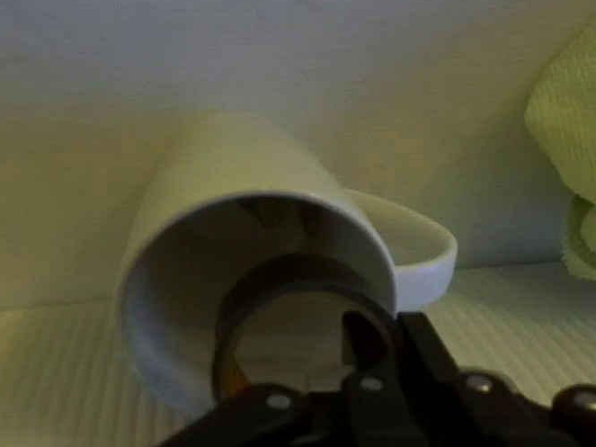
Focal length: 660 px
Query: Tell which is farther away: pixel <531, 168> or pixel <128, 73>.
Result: pixel <531, 168>
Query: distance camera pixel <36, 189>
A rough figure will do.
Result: roughly 27 cm
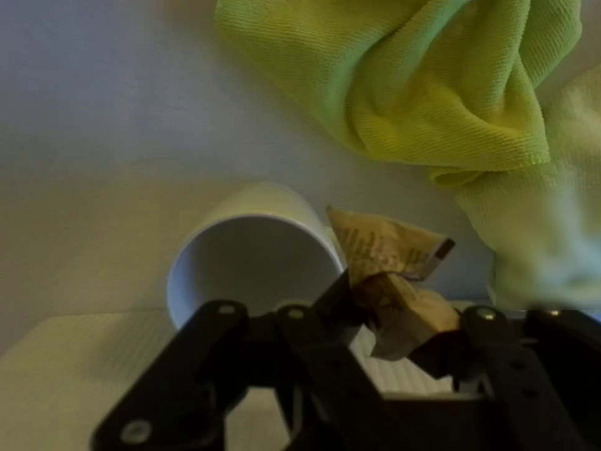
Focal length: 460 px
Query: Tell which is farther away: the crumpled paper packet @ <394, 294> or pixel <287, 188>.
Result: pixel <287, 188>
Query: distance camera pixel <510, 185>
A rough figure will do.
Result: roughly 26 cm
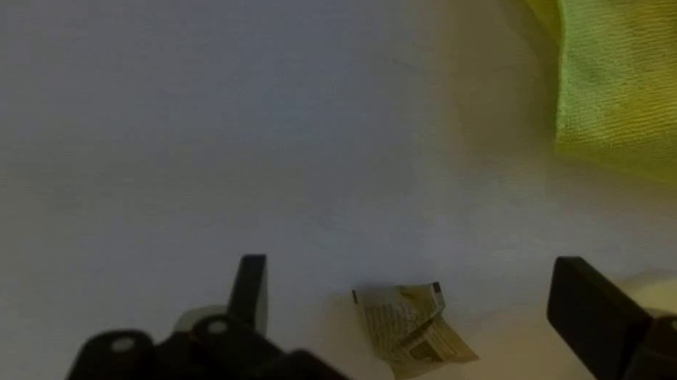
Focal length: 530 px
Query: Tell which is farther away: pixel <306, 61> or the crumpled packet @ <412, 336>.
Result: the crumpled packet @ <412, 336>
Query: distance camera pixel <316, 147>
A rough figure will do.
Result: roughly 24 cm
